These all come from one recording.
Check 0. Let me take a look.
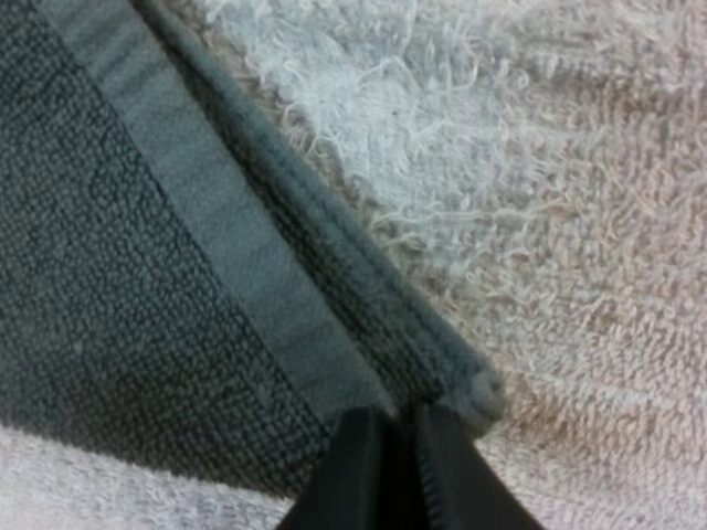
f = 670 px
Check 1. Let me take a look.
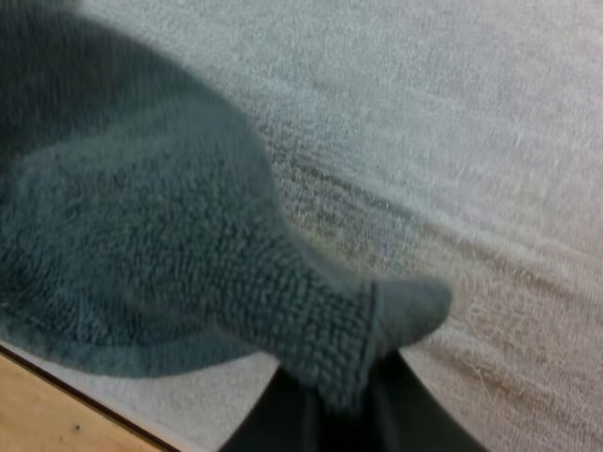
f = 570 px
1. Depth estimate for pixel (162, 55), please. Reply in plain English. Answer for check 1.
The picture puts pixel (162, 55) at a depth of 48 cm.
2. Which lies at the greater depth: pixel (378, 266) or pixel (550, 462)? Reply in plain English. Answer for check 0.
Of pixel (378, 266) and pixel (550, 462), the more remote from the camera is pixel (550, 462).
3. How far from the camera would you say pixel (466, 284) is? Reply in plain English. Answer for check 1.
Pixel (466, 284) is at a depth of 41 cm.
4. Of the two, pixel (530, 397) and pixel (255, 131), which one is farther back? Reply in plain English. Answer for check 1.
Of pixel (530, 397) and pixel (255, 131), the one sitting further away is pixel (255, 131).
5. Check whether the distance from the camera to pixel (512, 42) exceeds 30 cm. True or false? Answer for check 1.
True.
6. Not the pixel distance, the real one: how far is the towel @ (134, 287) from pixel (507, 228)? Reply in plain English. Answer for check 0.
The segment joining the towel @ (134, 287) and pixel (507, 228) has a length of 9 cm.
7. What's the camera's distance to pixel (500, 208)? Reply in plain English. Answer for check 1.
The camera is separated from pixel (500, 208) by 42 cm.
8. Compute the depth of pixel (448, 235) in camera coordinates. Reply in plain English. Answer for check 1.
Along the camera's viewing axis, pixel (448, 235) is 42 cm out.
